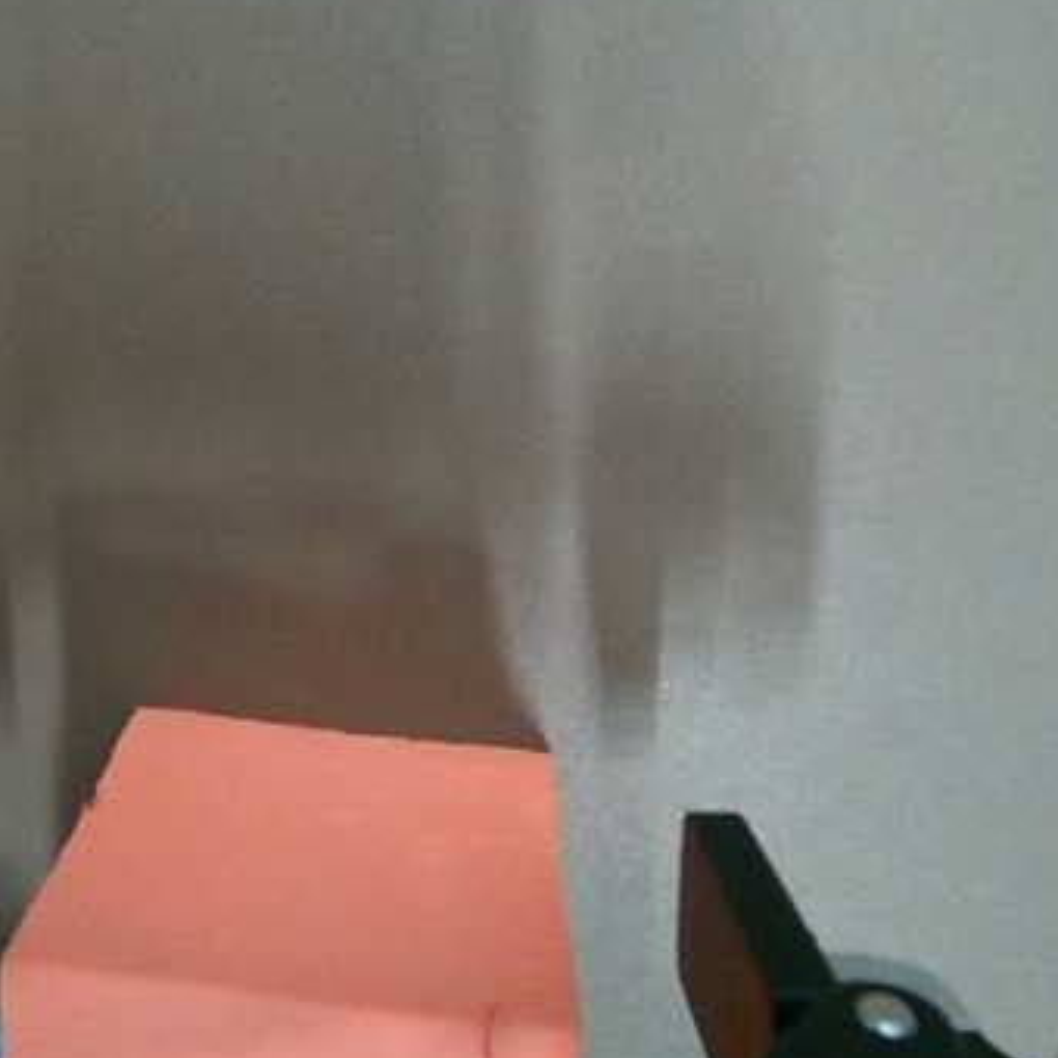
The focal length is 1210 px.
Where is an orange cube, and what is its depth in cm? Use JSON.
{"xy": [303, 935], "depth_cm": 12.5}
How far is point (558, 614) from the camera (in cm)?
17.0
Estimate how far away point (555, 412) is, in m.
0.164
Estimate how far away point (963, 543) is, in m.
0.164
